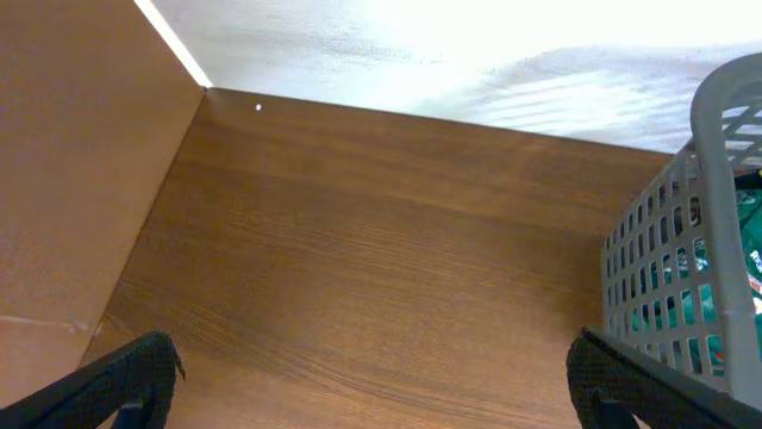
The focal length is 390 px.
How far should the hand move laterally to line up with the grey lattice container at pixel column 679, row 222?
25.2 centimeters to the right
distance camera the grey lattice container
32.5 centimeters
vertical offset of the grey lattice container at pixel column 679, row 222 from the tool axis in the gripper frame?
7.6 centimeters down
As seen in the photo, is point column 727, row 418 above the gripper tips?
no
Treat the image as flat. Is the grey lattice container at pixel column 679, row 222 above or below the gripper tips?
above
